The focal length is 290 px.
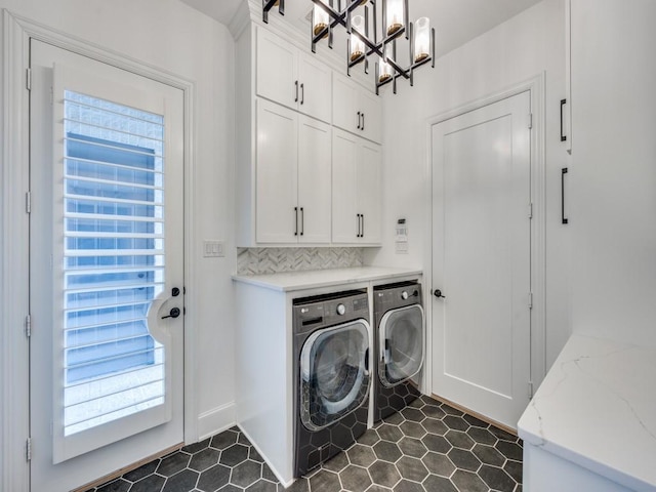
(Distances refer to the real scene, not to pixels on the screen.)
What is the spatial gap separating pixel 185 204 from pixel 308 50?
1480mm

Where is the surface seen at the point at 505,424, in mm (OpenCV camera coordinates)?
(1243, 1250, 2027)

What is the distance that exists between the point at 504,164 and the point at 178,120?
2.23 meters

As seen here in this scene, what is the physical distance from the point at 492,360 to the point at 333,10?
2.35 metres

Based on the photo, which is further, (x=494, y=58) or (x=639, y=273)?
(x=494, y=58)

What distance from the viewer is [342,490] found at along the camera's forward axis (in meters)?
1.52

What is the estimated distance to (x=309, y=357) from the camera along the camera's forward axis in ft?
5.29

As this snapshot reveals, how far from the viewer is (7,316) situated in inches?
53.5

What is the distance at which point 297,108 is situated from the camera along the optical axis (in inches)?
85.0

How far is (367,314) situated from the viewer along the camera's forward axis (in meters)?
1.93

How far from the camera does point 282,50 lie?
206 cm

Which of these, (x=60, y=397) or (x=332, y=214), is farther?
(x=332, y=214)

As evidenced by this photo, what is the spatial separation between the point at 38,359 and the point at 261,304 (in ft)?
3.62

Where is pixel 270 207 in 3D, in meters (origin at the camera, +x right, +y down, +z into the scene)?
(-0.40, -0.27, 2.01)

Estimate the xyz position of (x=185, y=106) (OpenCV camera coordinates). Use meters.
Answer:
(-0.93, -0.91, 1.89)

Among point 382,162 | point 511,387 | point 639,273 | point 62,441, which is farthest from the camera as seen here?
point 382,162

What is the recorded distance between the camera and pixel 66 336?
1.46 m

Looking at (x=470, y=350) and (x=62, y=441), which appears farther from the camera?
(x=470, y=350)

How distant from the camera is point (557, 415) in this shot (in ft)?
2.08

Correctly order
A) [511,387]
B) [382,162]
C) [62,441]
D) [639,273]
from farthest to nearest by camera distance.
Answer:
[382,162] > [511,387] > [62,441] > [639,273]

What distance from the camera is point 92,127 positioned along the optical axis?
5.01ft

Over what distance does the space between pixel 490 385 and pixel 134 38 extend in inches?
128

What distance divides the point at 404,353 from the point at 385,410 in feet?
1.41
